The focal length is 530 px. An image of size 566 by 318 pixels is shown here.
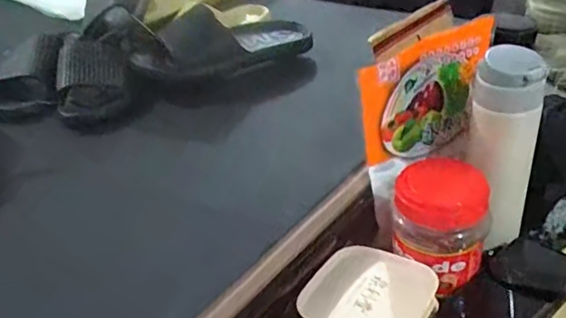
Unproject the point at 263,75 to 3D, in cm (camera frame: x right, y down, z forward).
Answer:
(-2.9, -12.2, 78.7)

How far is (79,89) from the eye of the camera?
0.730m

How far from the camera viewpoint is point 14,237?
0.590 metres

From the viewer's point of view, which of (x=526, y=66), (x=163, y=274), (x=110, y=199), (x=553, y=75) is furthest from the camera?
(x=553, y=75)

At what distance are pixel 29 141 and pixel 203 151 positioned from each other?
0.238 m

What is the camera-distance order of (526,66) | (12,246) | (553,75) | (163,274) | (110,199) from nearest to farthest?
(526,66) < (12,246) < (110,199) < (163,274) < (553,75)

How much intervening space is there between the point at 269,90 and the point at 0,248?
40.6 centimetres

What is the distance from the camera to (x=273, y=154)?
2.707ft

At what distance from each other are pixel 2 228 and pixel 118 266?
18.5 cm

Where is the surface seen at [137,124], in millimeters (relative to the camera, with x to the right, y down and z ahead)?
(-203, -47, 746)

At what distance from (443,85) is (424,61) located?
39mm

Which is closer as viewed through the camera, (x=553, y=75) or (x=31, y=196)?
(x=31, y=196)

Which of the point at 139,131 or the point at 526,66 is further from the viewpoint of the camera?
the point at 139,131

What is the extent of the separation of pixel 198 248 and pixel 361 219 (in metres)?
0.319

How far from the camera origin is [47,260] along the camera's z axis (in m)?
0.642

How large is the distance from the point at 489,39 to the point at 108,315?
0.603m

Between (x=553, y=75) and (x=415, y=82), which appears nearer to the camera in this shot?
(x=415, y=82)

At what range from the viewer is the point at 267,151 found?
81.3cm

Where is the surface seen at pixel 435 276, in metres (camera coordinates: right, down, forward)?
(0.141, 0.108, 0.482)

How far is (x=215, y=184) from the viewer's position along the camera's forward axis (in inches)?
30.60

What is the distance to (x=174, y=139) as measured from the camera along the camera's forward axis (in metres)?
0.770

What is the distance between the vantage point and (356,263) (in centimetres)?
51.6

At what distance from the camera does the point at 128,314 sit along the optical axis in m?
0.756
